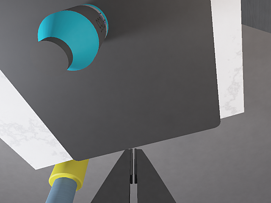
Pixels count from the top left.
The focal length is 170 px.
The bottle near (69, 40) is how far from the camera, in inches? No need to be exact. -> 6 in, roughly.
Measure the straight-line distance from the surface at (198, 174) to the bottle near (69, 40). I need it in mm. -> Straight line: 1688 mm.
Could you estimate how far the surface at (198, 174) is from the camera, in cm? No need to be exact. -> About 156 cm.
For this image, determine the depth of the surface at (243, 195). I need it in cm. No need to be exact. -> It's about 177 cm away.
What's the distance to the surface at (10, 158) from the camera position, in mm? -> Roughly 1393 mm.
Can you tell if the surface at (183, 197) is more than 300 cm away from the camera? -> no
